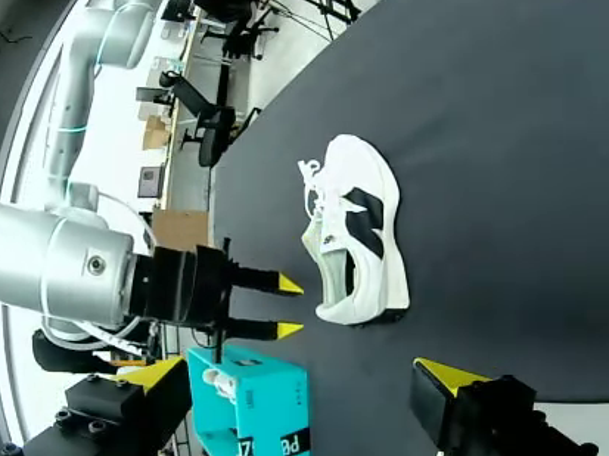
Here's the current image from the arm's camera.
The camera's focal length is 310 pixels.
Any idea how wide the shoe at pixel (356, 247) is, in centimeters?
That'd be about 12.9 cm.
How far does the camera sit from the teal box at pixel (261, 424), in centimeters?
It's about 51.6 cm away.
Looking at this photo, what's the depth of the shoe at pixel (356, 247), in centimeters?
About 38.5 cm from the camera.
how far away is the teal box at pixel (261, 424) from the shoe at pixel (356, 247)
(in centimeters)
About 38.5 cm apart.
